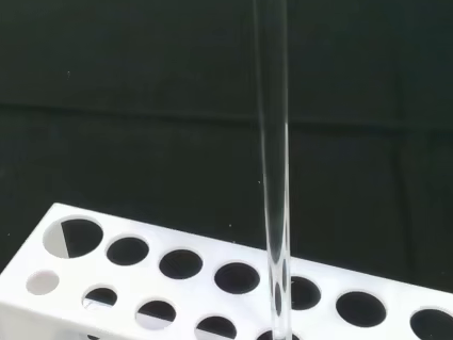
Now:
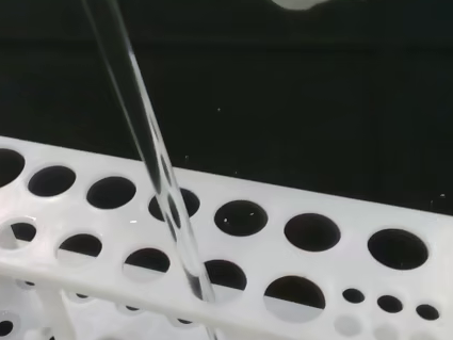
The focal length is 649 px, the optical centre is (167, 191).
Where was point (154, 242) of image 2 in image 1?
[221, 311]
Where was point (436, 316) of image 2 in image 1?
out of view
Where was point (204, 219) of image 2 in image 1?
[264, 292]
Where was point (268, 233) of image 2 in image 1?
[322, 308]
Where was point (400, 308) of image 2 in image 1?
out of view
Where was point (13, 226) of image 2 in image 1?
[95, 290]
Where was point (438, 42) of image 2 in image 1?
out of view
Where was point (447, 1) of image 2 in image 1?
out of view
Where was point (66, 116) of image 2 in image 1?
[118, 182]
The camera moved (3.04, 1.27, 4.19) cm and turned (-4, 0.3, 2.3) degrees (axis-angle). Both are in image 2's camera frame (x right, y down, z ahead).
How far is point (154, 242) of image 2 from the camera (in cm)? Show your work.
Same point in image 1: (221, 311)
Lens distortion: small
With the camera's turn undone = (221, 311) rotated by (4, -0.3, -2.3) degrees = (221, 262)
Disparity in x = 221 - 154 = 67 px
Pixels from centre = 221 - 167 = 54 px
Depth = (focal length · move right - pixels from centre · move ahead) / disparity = (649 · 3.04 - 54 · 4.19) / 67 = (1972.96 - 226.26) / 67 = 1746.7 / 67 = 26.1 cm
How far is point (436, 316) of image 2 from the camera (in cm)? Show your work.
Same point in image 1: out of view, so can't triangulate
Depth ≈ 23.0 cm
